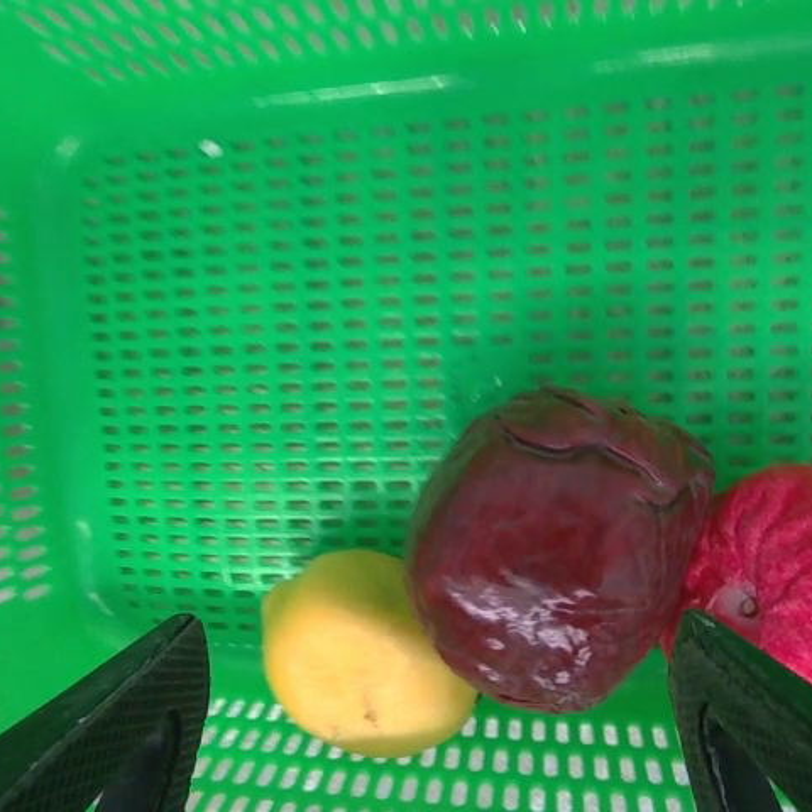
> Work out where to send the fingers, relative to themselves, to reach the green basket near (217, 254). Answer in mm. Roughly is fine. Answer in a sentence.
The displacement from the fingertips to the green basket in the end-effector frame is 74 mm left, 21 mm up and 152 mm forward.
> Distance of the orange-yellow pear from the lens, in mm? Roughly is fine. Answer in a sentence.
The distance from the camera to the orange-yellow pear is 184 mm.
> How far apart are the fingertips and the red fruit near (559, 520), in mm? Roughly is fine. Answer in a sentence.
From the fingertips, the distance to the red fruit near (559, 520) comes to 60 mm.
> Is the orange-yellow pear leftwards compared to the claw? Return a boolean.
True
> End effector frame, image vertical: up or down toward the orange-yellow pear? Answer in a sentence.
In the wrist camera frame, the gripper points at the orange-yellow pear by going down.
